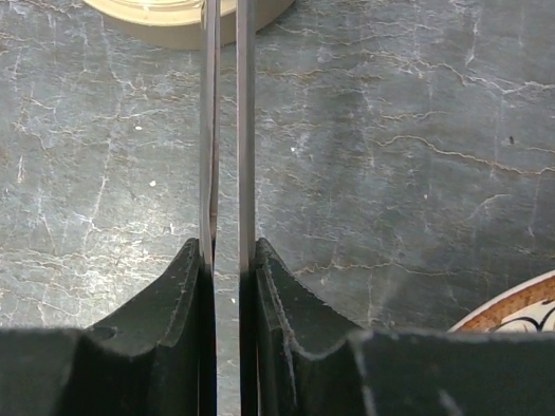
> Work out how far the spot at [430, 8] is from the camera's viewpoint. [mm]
~194 millimetres
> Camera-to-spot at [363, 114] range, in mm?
~196 millimetres
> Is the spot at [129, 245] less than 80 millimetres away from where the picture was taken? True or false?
False
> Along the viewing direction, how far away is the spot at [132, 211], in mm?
~202 millimetres
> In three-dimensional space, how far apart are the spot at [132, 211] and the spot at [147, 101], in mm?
~50 millimetres
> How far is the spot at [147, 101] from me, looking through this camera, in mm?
~200 millimetres
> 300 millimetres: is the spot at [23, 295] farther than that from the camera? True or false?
False
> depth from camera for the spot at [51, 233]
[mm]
~204 millimetres
